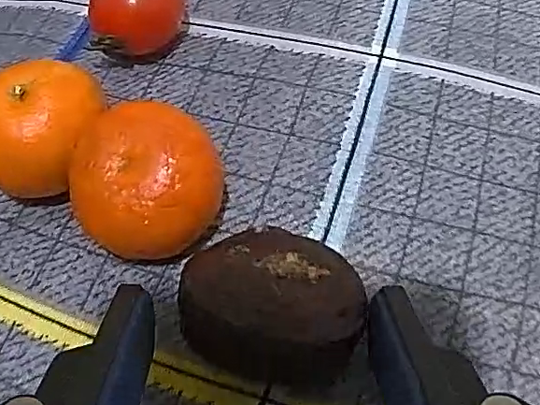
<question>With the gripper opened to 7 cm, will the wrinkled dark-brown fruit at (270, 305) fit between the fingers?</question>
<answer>Yes.</answer>
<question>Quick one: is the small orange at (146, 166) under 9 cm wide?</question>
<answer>Yes.</answer>
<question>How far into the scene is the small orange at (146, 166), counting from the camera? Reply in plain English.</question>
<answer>12.6 cm or so.</answer>
